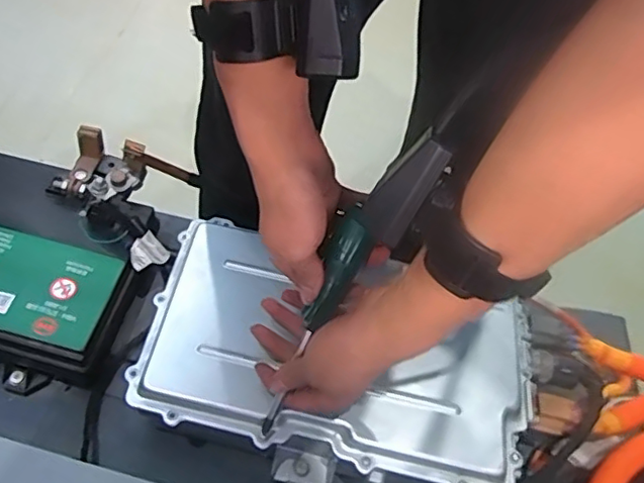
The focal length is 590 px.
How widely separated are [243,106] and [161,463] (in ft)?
1.10

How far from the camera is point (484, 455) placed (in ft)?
1.59

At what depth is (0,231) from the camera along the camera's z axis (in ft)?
1.79

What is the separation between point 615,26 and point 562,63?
0.03 m

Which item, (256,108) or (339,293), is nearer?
(256,108)

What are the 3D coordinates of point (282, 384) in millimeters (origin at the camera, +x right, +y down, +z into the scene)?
(-31, 106, 447)

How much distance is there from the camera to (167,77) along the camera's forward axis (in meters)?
1.26

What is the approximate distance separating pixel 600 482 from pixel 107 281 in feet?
1.47

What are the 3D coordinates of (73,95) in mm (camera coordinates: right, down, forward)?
(-520, -305, 1176)

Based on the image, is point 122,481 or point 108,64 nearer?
point 122,481

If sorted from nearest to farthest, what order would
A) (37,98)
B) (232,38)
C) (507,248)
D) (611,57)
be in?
(611,57) < (507,248) < (232,38) < (37,98)

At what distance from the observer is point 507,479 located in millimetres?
488

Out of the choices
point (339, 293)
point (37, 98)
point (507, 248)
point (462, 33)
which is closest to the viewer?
point (507, 248)

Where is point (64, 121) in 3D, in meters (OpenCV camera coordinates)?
(-0.523, -0.243, 1.141)

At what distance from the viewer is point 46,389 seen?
0.53 meters

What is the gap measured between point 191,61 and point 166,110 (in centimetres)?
13.1

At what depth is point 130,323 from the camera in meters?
0.59

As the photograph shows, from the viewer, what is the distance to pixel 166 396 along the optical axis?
1.557 feet

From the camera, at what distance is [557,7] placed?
44.9 cm

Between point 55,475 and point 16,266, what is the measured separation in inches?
7.61

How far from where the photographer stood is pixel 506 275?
1.059ft

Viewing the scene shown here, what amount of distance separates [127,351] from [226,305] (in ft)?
0.40

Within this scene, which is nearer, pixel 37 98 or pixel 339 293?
pixel 339 293
